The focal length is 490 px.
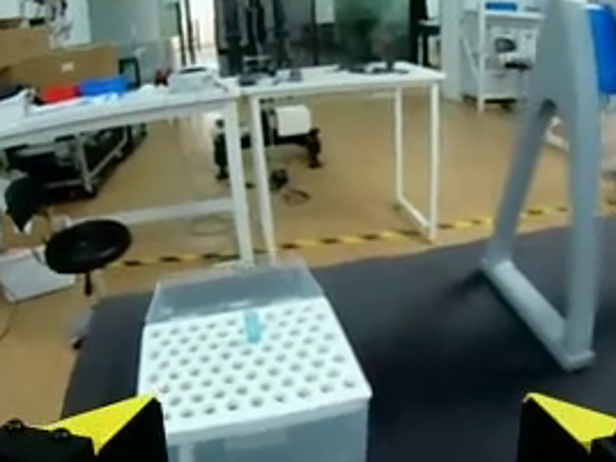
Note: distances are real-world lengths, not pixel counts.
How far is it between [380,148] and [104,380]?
3.226m

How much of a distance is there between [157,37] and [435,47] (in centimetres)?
333.5

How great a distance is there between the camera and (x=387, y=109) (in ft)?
14.921

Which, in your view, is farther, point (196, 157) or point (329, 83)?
point (196, 157)

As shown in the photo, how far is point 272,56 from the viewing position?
3.059 m

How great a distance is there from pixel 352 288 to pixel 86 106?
1510 mm

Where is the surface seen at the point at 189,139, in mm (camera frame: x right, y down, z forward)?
(-1008, -773, 4015)

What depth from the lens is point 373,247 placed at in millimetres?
2141

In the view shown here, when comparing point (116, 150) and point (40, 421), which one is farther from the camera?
point (116, 150)

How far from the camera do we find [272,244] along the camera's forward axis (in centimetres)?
201.3

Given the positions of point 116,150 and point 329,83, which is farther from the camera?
point 116,150

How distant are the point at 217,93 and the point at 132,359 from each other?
1.413 meters

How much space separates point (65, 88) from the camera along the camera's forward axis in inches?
68.55

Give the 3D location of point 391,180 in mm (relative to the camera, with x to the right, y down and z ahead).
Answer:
(494, -298, 2847)

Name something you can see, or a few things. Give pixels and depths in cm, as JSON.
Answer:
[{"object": "tip box", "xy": [253, 389], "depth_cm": 26.1}]

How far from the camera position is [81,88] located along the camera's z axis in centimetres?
173.8

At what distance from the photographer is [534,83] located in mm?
338

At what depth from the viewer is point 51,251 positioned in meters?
1.476
